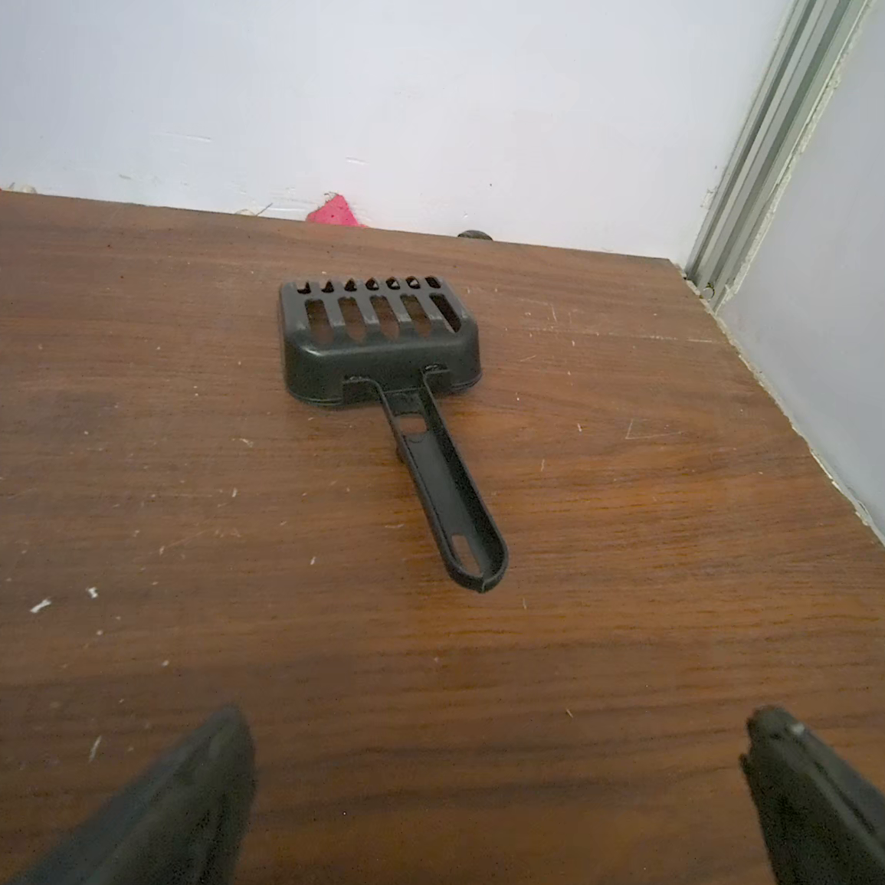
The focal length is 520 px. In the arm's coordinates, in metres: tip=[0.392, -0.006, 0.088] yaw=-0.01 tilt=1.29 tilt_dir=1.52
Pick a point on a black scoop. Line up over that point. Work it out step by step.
Black scoop: pixel (385, 342)
Going straight down, the gripper lands at: (454, 849)
Error right in the image: about -0.050 m
Error up in the image: about 0.177 m
Image right, in the arm's axes = (cos(yaw), sin(yaw)) = (cos(-0.01), sin(-0.01)) = (1.000, -0.010)
Image up, in the arm's axes = (-sin(yaw), cos(yaw)) = (0.010, 1.000)
Move = error right * image right + error up * image up = -0.050 * (1.000, -0.010) + 0.177 * (0.010, 1.000) = (-0.048, 0.177) m
Target = tip + move = (0.392, -0.006) + (-0.048, 0.177) = (0.344, 0.171) m
Length of the move = sqrt((-0.048)^2 + 0.177^2) = 0.183 m
Lined up before moving (within 0.02 m)? 0.183 >= 0.02, so no
